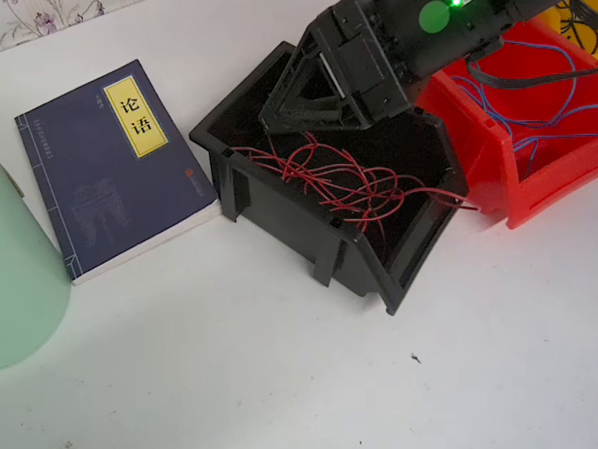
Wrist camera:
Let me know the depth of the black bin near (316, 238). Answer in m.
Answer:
About 0.332 m
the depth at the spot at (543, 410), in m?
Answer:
About 0.343 m
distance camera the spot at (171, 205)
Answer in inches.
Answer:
About 15.2 in
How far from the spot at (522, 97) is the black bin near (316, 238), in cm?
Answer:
About 25.0 cm
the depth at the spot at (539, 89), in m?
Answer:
About 0.437 m
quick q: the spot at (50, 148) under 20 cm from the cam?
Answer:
No
